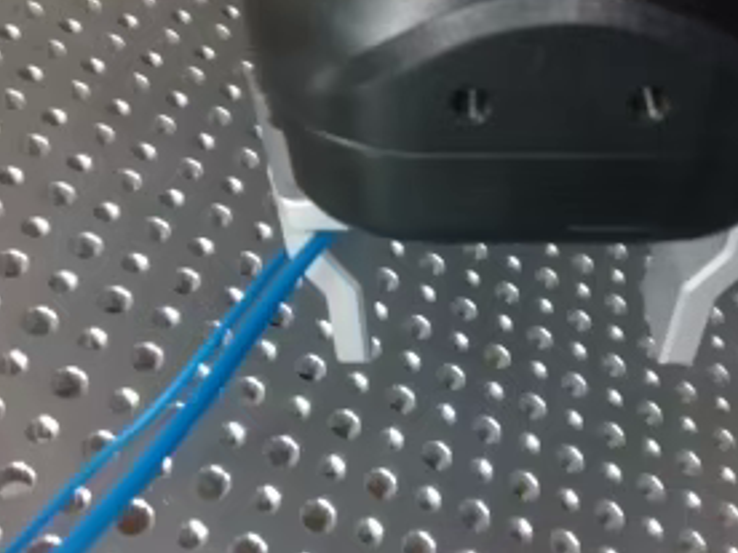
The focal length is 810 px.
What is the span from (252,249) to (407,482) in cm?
8.8

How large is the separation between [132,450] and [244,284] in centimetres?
6.2

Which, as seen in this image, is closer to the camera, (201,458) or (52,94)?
(201,458)

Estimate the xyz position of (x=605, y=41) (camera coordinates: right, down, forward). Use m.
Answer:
(0.021, -0.021, 0.070)

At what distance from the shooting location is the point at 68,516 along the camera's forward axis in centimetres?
19.8

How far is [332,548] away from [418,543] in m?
0.03

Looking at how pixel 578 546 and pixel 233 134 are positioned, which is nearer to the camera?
pixel 578 546

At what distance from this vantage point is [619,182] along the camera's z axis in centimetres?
8.4

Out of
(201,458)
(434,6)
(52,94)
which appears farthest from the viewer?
(52,94)

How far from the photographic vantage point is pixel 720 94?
2.90 inches

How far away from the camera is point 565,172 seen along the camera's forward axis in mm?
83

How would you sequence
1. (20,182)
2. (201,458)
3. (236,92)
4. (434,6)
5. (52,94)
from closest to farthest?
1. (434,6)
2. (201,458)
3. (20,182)
4. (52,94)
5. (236,92)

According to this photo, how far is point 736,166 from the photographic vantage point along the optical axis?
81 mm

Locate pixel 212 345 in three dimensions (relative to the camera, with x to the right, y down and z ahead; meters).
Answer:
(-0.044, 0.020, 0.235)

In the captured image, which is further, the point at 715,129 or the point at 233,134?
the point at 233,134

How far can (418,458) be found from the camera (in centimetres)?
23.3

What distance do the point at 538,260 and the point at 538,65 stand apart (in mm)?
228

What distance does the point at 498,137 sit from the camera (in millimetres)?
80

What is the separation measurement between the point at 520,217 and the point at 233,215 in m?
0.19

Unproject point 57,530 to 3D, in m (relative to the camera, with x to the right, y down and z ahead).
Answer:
(-0.072, 0.059, 0.196)

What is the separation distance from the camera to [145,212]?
0.26m

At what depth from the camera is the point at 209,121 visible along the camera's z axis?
0.29m

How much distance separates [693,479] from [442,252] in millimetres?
114
